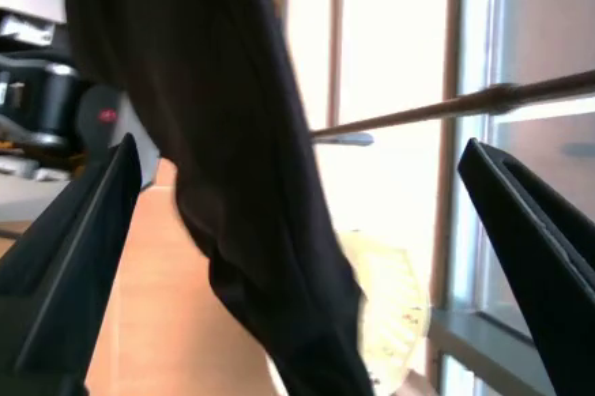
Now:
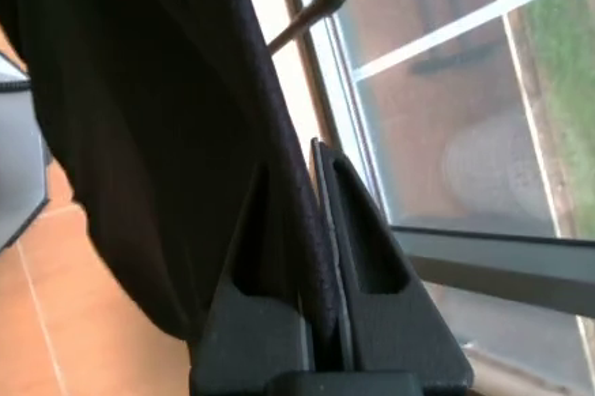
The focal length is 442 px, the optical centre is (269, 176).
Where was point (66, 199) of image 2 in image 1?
[170, 178]
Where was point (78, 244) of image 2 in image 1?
[168, 222]
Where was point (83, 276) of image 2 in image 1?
[163, 253]
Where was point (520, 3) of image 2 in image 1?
out of view
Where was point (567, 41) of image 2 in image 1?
out of view
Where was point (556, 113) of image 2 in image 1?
out of view
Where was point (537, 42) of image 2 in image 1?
out of view
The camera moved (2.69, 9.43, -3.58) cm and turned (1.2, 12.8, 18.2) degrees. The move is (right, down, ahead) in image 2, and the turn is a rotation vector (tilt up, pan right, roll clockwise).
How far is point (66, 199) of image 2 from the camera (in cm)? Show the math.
Same point in image 1: (170, 178)
Lens distortion: small
Corrected for the turn = (170, 178) rotated by (-1.2, -12.8, -18.2) degrees = (68, 237)
Disparity in y = 237 - 199 = 38 px
Pixels from centre = 237 - 176 = 61 px
Depth = (focal length * move down - pixels from centre * move ahead) / disparity = (442 * 9.43 - 61 * (-3.58)) / 38 = (4168.06 - (-218.38)) / 38 = 4386.44 / 38 = 115.4 cm
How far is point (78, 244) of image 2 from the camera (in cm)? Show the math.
Same point in image 1: (168, 222)
Lens distortion: small
Corrected for the turn = (168, 222) rotated by (-1.2, -12.8, -18.2) degrees = (81, 283)
Disparity in y = 283 - 244 = 39 px
Pixels from centre = 283 - 176 = 107 px
Depth = (focal length * move down - pixels from centre * move ahead) / disparity = (442 * 9.43 - 107 * (-3.58)) / 39 = (4168.06 - (-383.06)) / 39 = 4551.12 / 39 = 116.7 cm
